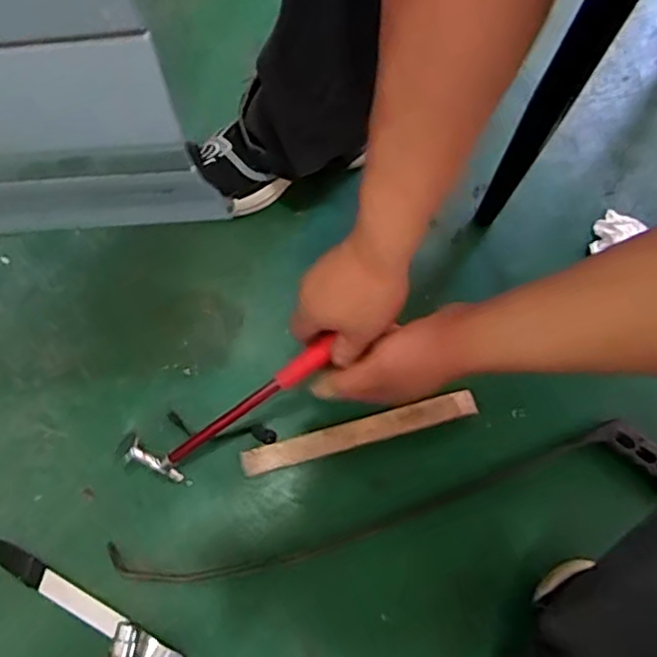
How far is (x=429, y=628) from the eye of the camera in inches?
25.78

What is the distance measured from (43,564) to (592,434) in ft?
2.098

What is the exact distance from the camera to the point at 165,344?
28.93 inches

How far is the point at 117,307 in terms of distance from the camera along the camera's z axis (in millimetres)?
744

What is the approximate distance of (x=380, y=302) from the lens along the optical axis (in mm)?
484

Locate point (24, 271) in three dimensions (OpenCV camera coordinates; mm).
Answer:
(-385, -72, 741)

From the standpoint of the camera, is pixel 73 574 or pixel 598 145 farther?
pixel 598 145

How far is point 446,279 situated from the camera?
829 millimetres

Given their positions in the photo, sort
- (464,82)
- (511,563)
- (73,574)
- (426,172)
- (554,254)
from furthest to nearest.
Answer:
(554,254) → (511,563) → (73,574) → (426,172) → (464,82)

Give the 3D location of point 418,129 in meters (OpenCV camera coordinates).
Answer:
(0.055, -0.123, 0.375)

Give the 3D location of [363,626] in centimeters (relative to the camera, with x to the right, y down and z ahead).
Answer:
(3.8, 32.9, 66.9)

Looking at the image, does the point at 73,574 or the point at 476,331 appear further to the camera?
the point at 73,574

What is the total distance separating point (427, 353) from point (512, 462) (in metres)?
0.309

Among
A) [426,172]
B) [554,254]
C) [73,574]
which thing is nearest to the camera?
[426,172]

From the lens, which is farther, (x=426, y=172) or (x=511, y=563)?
(x=511, y=563)

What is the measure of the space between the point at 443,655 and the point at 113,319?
0.536m

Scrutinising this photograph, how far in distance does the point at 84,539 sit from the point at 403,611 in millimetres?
364

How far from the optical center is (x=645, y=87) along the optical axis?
0.913 m

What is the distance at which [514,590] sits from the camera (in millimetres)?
692

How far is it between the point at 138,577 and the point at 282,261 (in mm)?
409

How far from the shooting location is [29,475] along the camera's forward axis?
665 mm

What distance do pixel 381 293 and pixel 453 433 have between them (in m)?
0.314

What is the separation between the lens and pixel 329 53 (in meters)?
0.543
